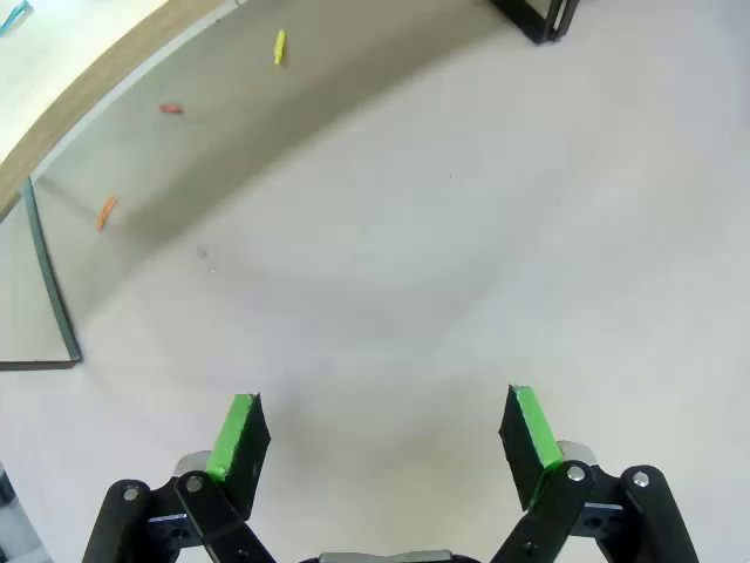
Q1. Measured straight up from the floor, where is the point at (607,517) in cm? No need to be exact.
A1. 14 centimetres

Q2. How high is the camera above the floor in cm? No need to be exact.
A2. 24 centimetres

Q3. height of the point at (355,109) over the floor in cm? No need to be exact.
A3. 0 centimetres

